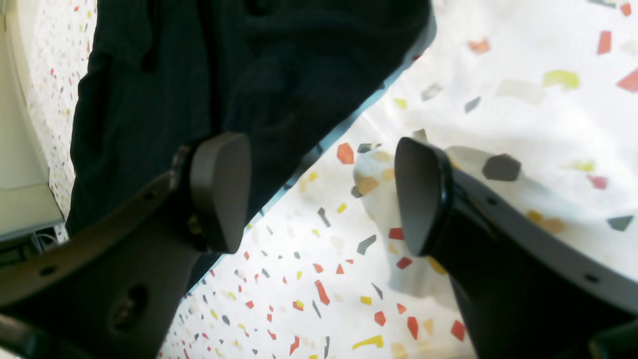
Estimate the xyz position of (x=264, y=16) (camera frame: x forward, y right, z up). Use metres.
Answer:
(0.173, -0.035, 0.104)

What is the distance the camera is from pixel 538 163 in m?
0.120

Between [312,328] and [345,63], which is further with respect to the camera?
[312,328]

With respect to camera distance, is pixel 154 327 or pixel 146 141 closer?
pixel 154 327

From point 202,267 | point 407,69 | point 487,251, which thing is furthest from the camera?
point 202,267

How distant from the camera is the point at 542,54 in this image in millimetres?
111

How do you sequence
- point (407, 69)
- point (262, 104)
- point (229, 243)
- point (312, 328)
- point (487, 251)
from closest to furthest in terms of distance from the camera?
point (487, 251)
point (229, 243)
point (407, 69)
point (262, 104)
point (312, 328)

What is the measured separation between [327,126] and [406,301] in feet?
0.392

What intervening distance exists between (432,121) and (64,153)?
0.641m

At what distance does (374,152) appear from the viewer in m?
0.163

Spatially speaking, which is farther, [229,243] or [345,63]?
[345,63]

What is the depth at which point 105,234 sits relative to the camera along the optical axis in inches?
2.36

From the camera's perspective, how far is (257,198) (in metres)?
0.218

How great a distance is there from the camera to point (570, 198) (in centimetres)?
11.6

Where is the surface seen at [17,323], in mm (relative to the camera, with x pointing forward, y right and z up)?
(40, -46, -22)

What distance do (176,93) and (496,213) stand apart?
27.1cm

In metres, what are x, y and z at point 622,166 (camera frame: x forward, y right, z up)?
(0.104, 0.118, 0.005)

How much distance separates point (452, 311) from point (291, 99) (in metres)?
0.156

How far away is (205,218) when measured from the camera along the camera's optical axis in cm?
7.9

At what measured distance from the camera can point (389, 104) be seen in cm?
15.2

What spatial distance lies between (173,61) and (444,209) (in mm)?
264

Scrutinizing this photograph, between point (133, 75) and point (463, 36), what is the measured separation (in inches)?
12.47

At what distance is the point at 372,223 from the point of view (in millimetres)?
175
